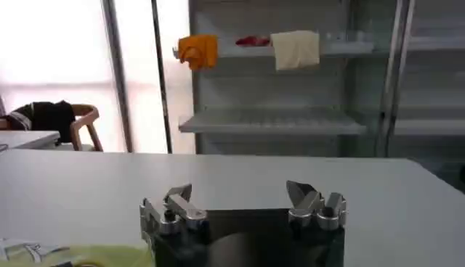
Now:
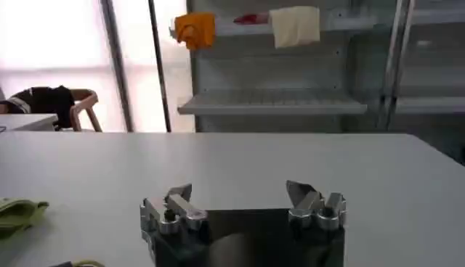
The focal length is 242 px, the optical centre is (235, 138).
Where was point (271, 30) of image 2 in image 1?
[272, 53]
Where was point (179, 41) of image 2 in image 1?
[182, 61]
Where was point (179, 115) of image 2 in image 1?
[179, 133]
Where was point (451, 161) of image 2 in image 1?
[454, 188]
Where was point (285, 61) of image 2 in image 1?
[285, 81]
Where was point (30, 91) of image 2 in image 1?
[31, 105]
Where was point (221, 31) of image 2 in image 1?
[223, 53]
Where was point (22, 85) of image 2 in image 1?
[24, 99]
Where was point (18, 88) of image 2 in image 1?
[19, 103]
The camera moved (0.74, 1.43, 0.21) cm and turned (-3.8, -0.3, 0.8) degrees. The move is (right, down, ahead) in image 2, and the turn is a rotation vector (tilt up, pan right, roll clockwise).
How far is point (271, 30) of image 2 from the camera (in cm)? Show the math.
Same point in image 1: (272, 53)
Lens distortion: small
Corrected for the turn = (272, 53) rotated by (3.8, 0.3, -0.8) degrees = (273, 34)
Disparity in y = 34 − 30 = 4 px, too small to triangulate
Estimated depth ≈ 104.8 cm
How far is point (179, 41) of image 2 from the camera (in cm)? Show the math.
Same point in image 1: (182, 61)
Lens distortion: small
Corrected for the turn = (182, 61) rotated by (3.8, 0.3, -0.8) degrees = (181, 44)
Disparity in y = 44 − 41 = 3 px, too small to triangulate
Estimated depth ≈ 111.3 cm
